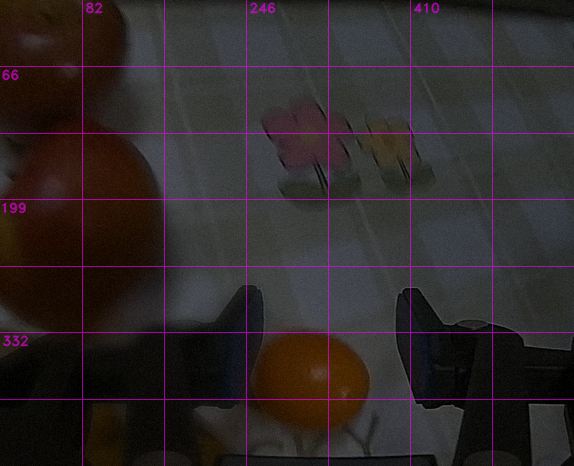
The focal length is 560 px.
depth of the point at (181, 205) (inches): 8.8
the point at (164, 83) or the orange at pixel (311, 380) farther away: point at (164, 83)
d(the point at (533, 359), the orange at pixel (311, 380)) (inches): 3.5
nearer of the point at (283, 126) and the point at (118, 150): point at (118, 150)
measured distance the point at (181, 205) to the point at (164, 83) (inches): 2.4
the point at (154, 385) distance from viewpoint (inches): 3.4
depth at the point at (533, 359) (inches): 3.8
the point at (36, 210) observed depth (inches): 5.9
